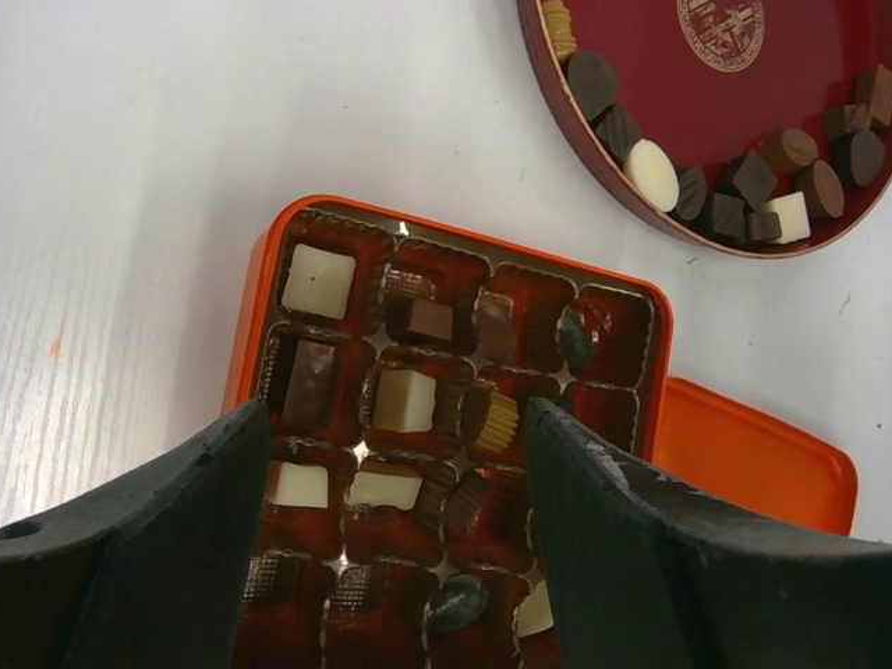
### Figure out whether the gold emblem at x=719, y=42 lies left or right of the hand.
Right

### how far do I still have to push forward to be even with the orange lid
Approx. 0.092 m

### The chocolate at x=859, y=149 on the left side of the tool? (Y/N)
N

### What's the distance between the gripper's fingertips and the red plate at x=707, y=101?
Approx. 0.313 m

